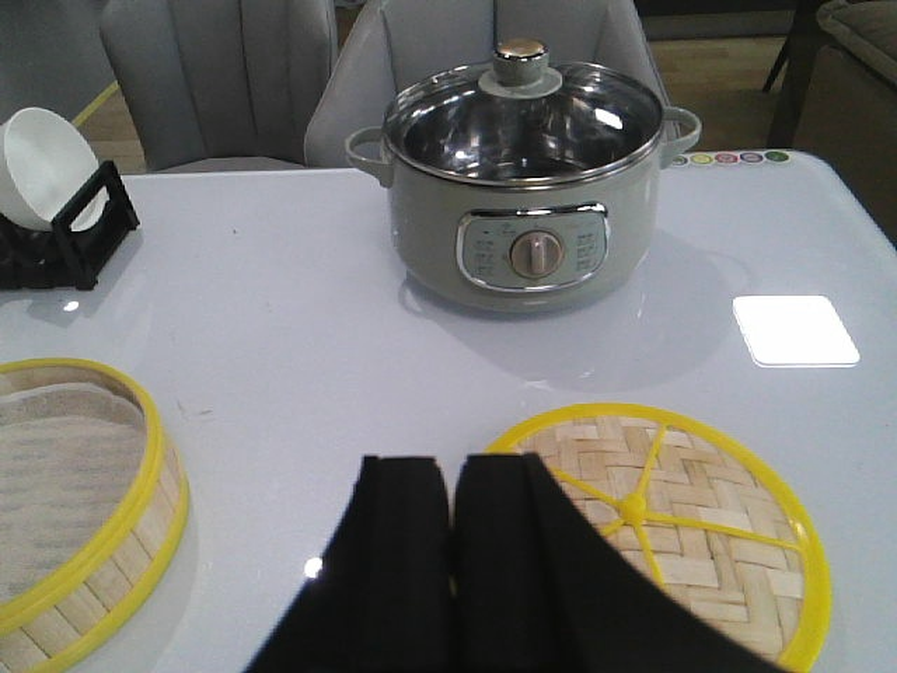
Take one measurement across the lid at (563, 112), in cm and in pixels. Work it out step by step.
Physical size: about 23.4 cm
Edges: (387, 112), (662, 112)
Size in the image = 662 - 387 = 275 px
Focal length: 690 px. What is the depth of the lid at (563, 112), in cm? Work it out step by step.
Depth = focal length * physical size / size in the image = 690 * 23.4 / 275 = 58.7 cm
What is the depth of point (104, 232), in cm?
71.2
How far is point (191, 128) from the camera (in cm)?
148.8
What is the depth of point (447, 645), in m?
0.075
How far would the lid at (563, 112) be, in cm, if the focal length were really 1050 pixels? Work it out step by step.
Depth = focal length * physical size / size in the image = 1050 * 23.4 / 275 = 89.3 cm
